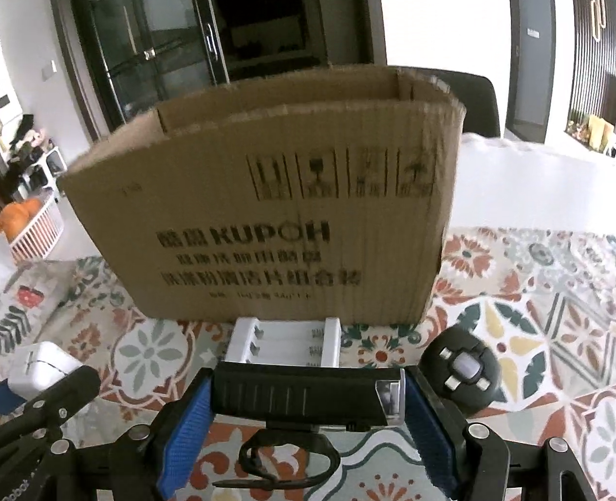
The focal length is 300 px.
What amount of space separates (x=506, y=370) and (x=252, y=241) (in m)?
0.186

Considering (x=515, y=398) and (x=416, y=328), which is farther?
(x=416, y=328)

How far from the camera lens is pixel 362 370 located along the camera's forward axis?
0.314ft

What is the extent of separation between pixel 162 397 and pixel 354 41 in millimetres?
1546

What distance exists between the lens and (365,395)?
0.090 meters

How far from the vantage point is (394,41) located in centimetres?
100.5

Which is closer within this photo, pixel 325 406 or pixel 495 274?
pixel 325 406

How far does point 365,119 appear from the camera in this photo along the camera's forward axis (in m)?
0.110

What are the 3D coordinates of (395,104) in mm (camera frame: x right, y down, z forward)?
(34, -58, 105)

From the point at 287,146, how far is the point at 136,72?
1676 millimetres

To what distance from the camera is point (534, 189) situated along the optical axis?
0.331 meters

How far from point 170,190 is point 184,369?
0.435 ft

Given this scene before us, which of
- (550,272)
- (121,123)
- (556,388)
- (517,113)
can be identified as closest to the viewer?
(556,388)

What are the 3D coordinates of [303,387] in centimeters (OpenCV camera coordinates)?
(-0.1, 4.6, 9.4)

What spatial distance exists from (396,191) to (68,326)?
1.133ft

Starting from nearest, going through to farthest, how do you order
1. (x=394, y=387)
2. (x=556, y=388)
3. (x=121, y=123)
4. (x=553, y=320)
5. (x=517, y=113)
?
(x=394, y=387) → (x=556, y=388) → (x=553, y=320) → (x=121, y=123) → (x=517, y=113)

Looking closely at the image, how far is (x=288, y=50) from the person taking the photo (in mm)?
2542

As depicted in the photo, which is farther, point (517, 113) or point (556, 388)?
point (517, 113)

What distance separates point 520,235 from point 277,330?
265mm

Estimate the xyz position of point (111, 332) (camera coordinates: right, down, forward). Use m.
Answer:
(-0.188, 0.071, 0.234)

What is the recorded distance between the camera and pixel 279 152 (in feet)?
0.410

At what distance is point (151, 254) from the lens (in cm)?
17.7

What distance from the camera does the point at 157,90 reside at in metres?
1.281
